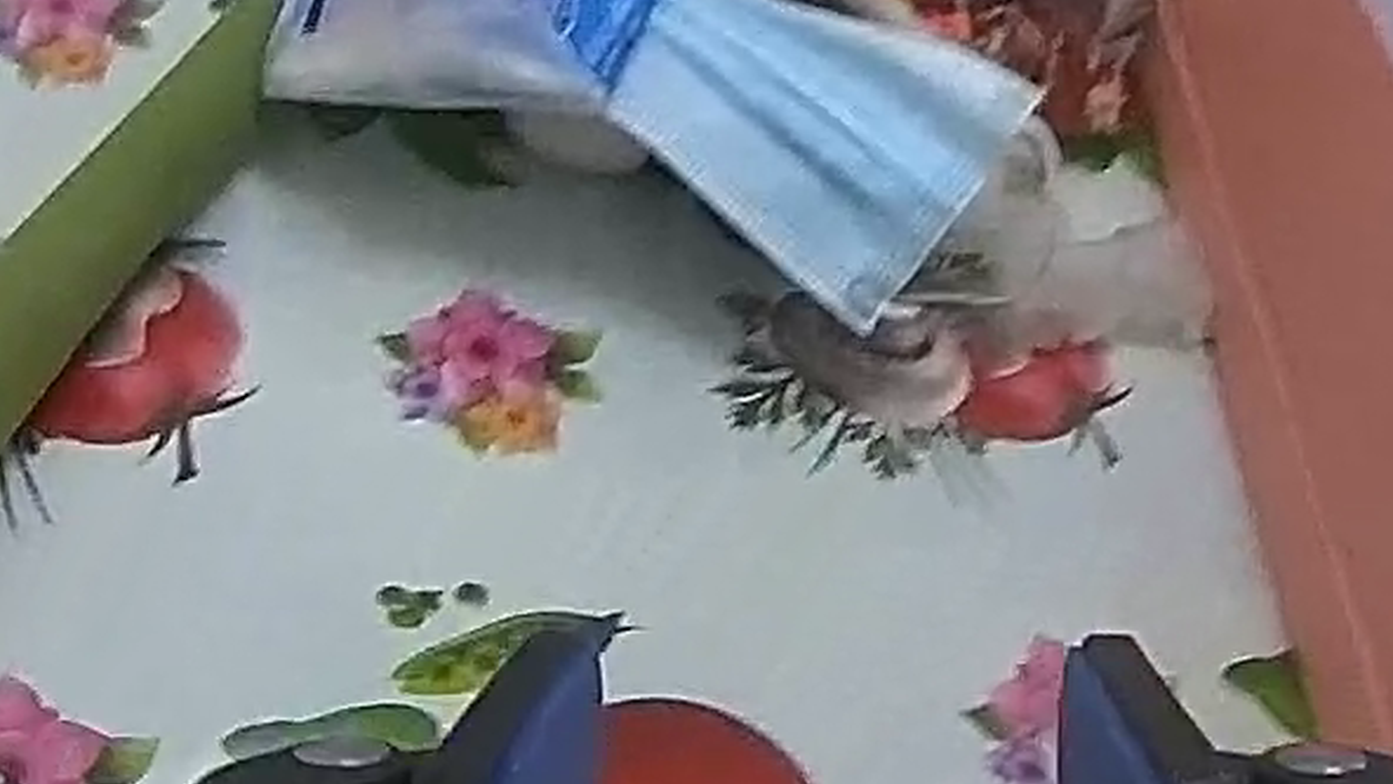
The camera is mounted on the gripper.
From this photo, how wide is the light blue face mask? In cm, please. 10.0
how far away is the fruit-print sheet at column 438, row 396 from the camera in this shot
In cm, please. 45.2
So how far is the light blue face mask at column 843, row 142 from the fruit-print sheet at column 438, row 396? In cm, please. 13.0
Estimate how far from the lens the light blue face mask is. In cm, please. 48.5
